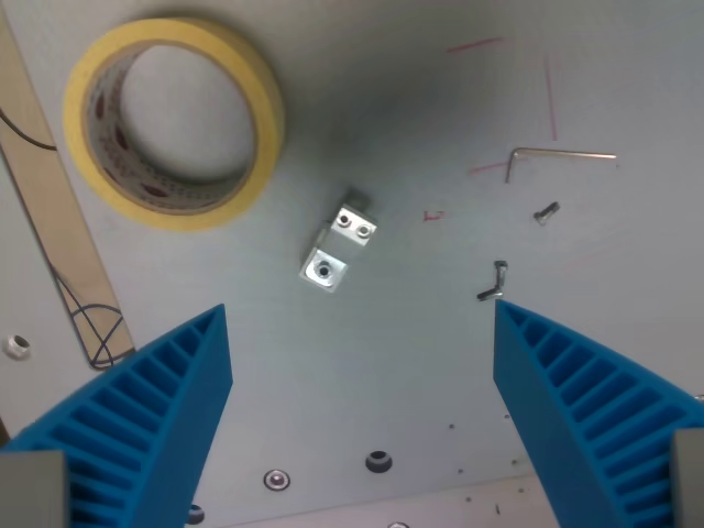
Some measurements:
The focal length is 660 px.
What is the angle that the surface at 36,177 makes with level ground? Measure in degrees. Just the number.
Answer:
1
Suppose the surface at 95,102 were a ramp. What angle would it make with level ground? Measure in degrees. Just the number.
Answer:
87
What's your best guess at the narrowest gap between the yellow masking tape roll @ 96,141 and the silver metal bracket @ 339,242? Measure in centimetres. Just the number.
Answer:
4.2
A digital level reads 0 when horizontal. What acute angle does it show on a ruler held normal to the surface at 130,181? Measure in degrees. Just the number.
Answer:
0
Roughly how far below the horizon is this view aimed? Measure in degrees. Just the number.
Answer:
68
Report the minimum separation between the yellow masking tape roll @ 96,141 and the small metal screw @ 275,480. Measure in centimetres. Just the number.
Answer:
19.2
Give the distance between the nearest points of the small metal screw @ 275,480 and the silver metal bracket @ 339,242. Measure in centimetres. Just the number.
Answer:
14.6
